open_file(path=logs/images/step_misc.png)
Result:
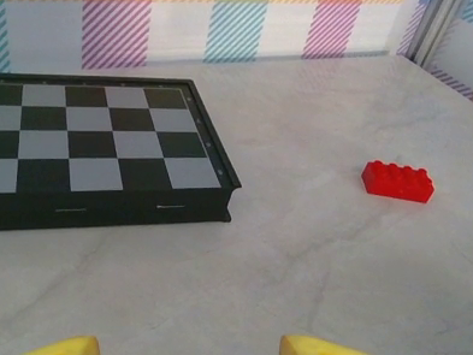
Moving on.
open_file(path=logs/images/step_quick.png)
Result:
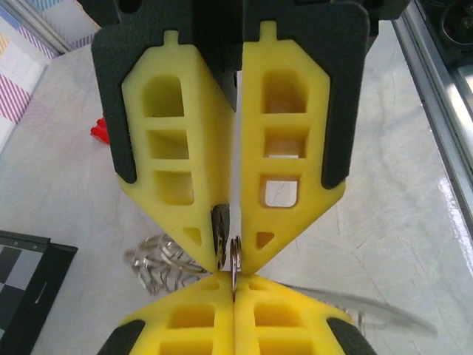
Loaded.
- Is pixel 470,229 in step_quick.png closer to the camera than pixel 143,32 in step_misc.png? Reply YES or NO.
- YES.
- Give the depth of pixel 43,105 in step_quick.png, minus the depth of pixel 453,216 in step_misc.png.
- 0.108 m.
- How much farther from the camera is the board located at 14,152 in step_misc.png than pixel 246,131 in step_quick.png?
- 0.297 m.
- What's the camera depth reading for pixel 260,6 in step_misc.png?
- ~0.671 m.
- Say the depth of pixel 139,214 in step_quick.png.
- ~0.358 m.
